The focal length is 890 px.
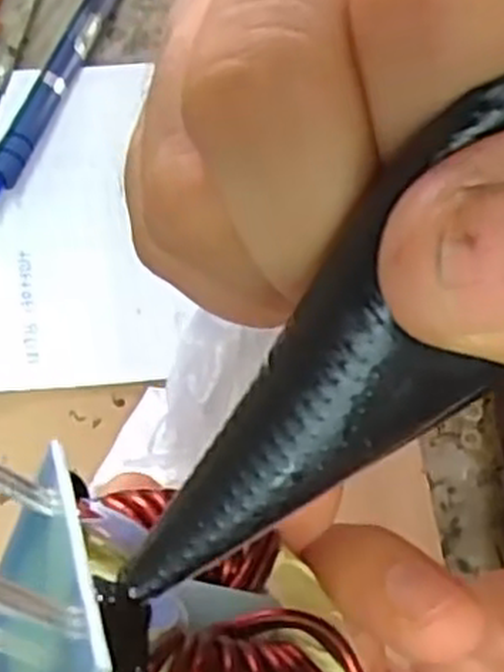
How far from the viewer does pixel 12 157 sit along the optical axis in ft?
1.028

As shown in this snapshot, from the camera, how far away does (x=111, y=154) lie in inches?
13.31

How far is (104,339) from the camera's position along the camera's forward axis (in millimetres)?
315

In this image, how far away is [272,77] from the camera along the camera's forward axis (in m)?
0.083

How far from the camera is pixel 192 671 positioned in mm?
92

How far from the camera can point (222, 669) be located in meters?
0.095

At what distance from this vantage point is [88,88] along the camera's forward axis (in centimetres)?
34.8

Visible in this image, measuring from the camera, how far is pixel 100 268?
0.323 m

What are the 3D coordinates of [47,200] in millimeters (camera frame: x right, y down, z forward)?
(-77, -51, 330)

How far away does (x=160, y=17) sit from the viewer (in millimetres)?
375
